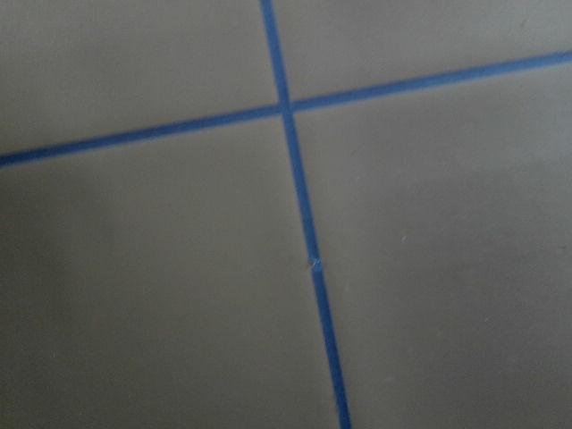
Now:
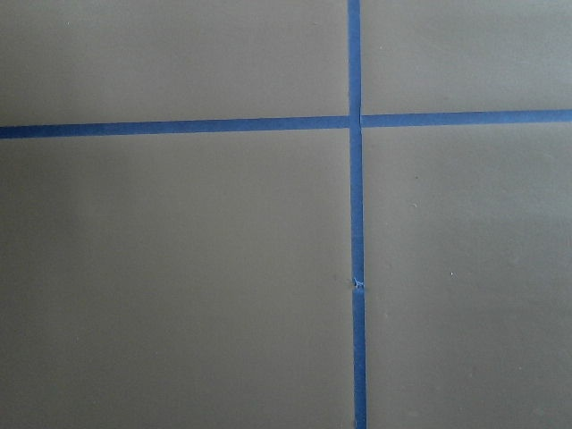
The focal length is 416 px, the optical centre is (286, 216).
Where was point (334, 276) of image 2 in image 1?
[291, 259]
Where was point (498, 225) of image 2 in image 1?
[440, 185]
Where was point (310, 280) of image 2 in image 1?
[269, 266]
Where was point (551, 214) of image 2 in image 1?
[490, 166]
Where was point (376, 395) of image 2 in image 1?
[351, 367]
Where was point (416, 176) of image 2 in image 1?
[354, 150]
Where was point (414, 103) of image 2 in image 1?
[339, 81]
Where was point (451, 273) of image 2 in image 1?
[403, 238]
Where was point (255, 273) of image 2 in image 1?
[215, 268]
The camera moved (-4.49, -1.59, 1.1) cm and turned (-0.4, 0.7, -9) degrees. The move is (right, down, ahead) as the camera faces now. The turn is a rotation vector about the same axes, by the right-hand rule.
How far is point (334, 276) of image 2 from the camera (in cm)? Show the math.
Same point in image 1: (291, 259)
Lens distortion: small
Without the rotation = (291, 259) rotated by (0.4, -0.7, 9) degrees = (279, 256)
Parallax in x = 279 - 334 = -55 px
Pixels from centre = 279 - 286 = -7 px
Depth = (focal length · move right - pixels from centre · move ahead) / parallax = (416 · (-4.49) - (-7) · 1.1) / (-55) = (-1867.84 - (-7.7)) / (-55) = -1860.14 / (-55) = 33.8 cm
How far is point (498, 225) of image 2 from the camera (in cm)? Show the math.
Same point in image 1: (440, 185)
Lens distortion: small
Without the rotation = (440, 185) rotated by (0.4, -0.7, 9) degrees = (437, 206)
Parallax in x = 437 - 498 = -61 px
Pixels from centre = 437 - 286 = 151 px
Depth = (focal length · move right - pixels from centre · move ahead) / parallax = (416 · (-4.49) - 151 · 1.1) / (-61) = (-1867.84 - 166.1) / (-61) = -2033.94 / (-61) = 33.3 cm
